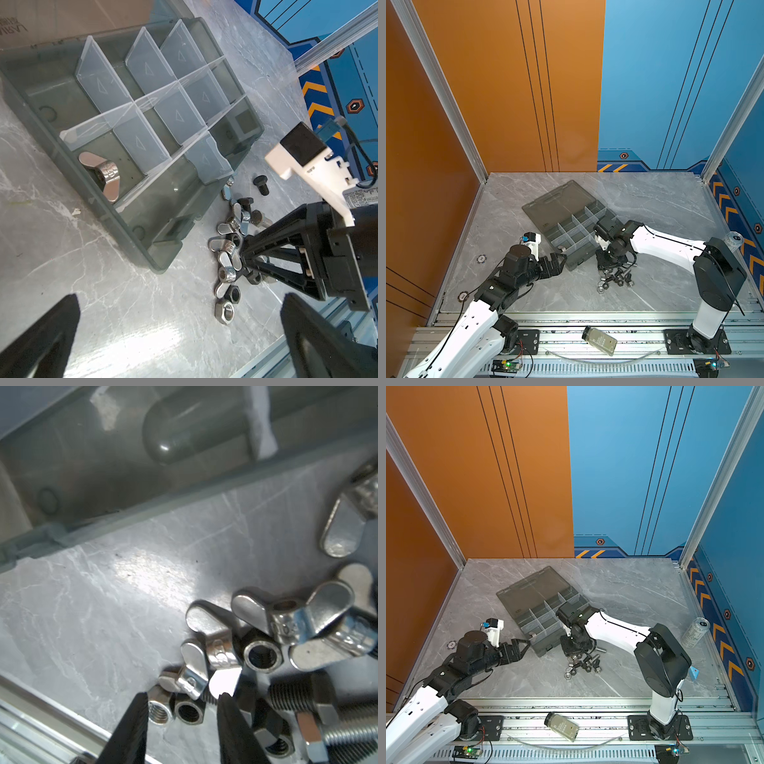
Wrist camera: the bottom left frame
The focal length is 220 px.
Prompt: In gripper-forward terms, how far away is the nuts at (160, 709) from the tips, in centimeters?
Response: 4.1 cm or so.

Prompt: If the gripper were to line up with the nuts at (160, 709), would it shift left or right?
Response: Pretty sure it's left.

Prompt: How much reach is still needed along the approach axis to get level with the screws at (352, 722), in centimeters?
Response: Approx. 1.0 cm.

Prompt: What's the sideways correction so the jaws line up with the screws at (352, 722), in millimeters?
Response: Should be 91 mm to the right.

